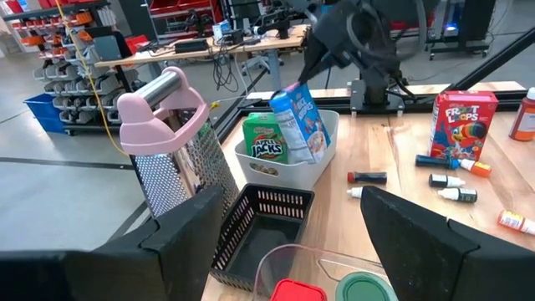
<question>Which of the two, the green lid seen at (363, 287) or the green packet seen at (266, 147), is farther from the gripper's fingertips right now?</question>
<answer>the green packet</answer>
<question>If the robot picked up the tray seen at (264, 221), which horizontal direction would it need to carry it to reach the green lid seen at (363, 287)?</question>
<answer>right</answer>
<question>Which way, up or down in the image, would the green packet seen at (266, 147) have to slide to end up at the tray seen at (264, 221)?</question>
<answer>down</answer>
